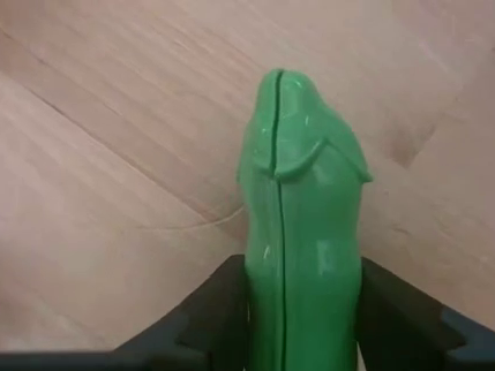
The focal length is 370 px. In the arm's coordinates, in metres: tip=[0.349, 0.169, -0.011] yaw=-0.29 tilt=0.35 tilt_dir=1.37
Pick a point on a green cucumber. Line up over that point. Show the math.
Green cucumber: pixel (299, 241)
Spot straight below the gripper: (305, 267)
Error right in the picture ≈ -0.003 m
Error up in the picture ≈ 0.011 m
Picture right, in the arm's axes = (cos(yaw), sin(yaw)) = (cos(-0.29), sin(-0.29)) = (0.958, -0.286)
Picture up, in the arm's axes = (-sin(yaw), cos(yaw)) = (0.286, 0.958)
Move = error right × picture right + error up × picture up = -0.003 × (0.958, -0.286) + 0.011 × (0.286, 0.958) = (0.000, 0.011) m
Target = tip + move = (0.349, 0.169) + (0.000, 0.011) = (0.349, 0.180) m
Length of the move = √(0.000² + 0.011²) = 0.011 m
Lined up before moving (within 0.02 m)? 0.011 < 0.02, so yes
